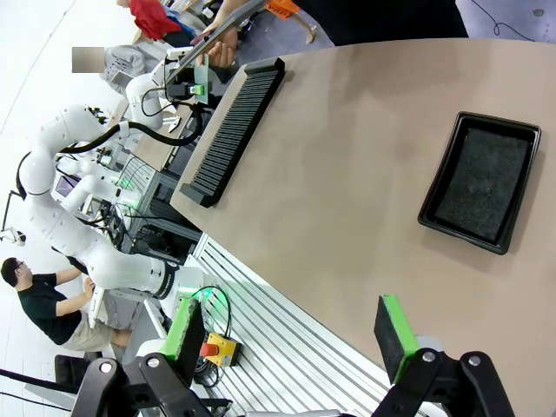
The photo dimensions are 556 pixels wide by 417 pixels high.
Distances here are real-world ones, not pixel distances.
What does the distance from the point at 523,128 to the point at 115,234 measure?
222.4cm

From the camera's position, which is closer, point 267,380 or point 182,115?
point 267,380

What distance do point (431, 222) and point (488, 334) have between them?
0.171 metres

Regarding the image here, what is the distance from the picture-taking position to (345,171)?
57.5cm

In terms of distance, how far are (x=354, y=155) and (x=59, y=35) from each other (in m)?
4.598

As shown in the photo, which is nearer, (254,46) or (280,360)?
(280,360)

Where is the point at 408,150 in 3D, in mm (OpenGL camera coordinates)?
(218, 107, -489)

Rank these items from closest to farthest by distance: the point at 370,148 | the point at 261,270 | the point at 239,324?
the point at 370,148, the point at 261,270, the point at 239,324

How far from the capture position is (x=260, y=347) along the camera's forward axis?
762mm

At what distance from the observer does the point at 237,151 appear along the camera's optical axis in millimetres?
848

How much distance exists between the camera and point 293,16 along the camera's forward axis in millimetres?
2332

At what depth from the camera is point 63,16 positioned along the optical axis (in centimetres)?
295.5

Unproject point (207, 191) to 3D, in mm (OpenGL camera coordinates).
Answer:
(-201, 64, -865)

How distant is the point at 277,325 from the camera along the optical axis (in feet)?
2.467

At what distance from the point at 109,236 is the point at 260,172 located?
1.809 metres

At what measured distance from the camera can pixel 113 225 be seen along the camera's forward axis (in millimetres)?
2052

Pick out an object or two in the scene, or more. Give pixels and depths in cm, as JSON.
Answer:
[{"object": "shallow black tray", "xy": [481, 182], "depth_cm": 37.0}]

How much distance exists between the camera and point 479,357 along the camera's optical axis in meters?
0.085
